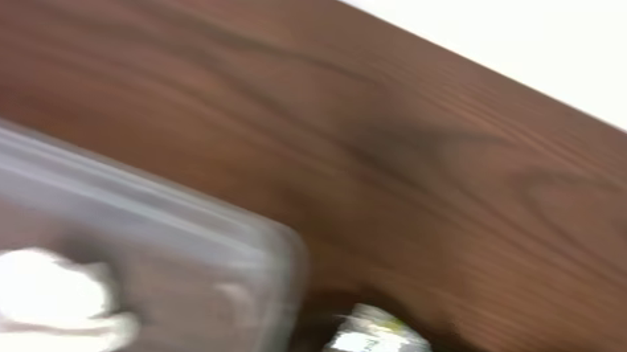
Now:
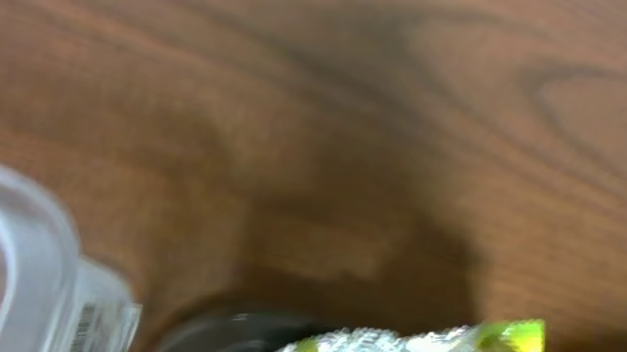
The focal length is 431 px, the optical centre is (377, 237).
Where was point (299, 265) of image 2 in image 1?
[363, 289]
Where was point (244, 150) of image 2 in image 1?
[333, 215]
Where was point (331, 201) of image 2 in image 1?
[385, 251]
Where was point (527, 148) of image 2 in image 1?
[516, 226]
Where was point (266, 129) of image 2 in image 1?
[347, 203]
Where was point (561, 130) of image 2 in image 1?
[541, 215]
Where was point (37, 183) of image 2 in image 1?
[215, 226]
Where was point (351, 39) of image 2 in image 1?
[403, 148]
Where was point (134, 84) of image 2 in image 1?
[271, 171]
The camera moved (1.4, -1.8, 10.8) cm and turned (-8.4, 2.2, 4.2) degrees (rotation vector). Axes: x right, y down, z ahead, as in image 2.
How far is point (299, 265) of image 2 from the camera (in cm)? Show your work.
Match in image 1: (363, 289)
Lens distortion: small
Corrected for the turn = (363, 289) rotated by (8.4, -2.2, -4.2) degrees = (348, 227)
Shift in x = 348 - 299 = 49 px
Pixels from centre = 348 - 377 = -29 px
Depth = (focal length * move right - pixels from centre * move ahead) / shift = (431 * 1.4 - (-29) * 10.8) / 49 = (603.4 - (-313.2)) / 49 = 916.6 / 49 = 18.7 cm
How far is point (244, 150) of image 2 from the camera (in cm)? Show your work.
Match in image 1: (333, 215)
Lens distortion: small
Corrected for the turn = (333, 215) rotated by (8.4, -2.2, -4.2) degrees = (311, 155)
Shift in x = 311 - 244 = 67 px
Pixels from centre = 311 - 377 = -66 px
Depth = (focal length * move right - pixels from centre * move ahead) / shift = (431 * 1.4 - (-66) * 10.8) / 67 = (603.4 - (-712.8)) / 67 = 1316.2 / 67 = 19.6 cm
